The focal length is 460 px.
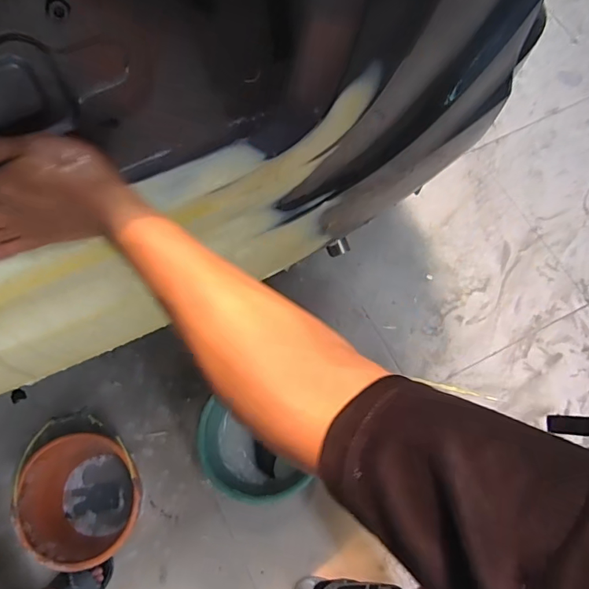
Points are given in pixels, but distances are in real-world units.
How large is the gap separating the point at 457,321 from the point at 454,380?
17.6cm

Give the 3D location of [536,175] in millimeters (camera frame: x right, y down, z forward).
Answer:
(769, -377, 1542)

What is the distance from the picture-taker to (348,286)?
1.36 metres

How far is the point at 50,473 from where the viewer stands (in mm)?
985

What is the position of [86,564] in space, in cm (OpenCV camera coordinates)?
(-44.3, 57.5, 91.7)

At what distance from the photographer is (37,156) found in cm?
34.0

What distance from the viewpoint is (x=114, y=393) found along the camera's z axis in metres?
1.25

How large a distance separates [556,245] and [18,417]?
65.28 inches

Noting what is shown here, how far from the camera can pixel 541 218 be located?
1.48 meters

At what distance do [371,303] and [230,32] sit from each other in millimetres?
1041

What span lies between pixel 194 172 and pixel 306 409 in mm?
280

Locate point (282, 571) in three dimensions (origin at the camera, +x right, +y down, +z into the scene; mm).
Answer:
(-31, 688, 1092)

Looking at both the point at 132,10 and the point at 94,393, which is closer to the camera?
the point at 132,10

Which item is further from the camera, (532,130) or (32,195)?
(532,130)

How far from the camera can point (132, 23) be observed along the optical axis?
0.34 metres

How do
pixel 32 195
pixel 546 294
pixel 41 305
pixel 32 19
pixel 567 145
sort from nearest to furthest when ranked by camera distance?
1. pixel 32 19
2. pixel 32 195
3. pixel 41 305
4. pixel 546 294
5. pixel 567 145

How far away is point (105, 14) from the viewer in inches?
12.91

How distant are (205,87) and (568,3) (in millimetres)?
1935

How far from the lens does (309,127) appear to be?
1.492 feet

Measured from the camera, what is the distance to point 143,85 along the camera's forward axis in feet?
1.24

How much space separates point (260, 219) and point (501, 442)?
39.2 centimetres

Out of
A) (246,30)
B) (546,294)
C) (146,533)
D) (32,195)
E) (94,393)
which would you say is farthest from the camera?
(546,294)

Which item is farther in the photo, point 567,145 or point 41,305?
point 567,145
